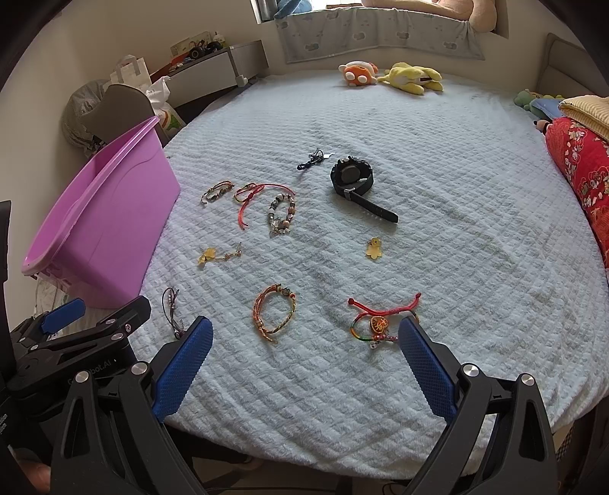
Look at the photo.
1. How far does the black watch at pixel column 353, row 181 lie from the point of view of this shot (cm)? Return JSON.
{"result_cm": 36.7}
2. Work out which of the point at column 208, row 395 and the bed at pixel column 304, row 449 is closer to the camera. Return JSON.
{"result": "bed at pixel column 304, row 449"}
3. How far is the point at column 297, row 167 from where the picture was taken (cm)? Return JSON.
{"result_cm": 39.3}
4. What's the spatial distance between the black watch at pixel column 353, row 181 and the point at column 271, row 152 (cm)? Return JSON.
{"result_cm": 21.6}
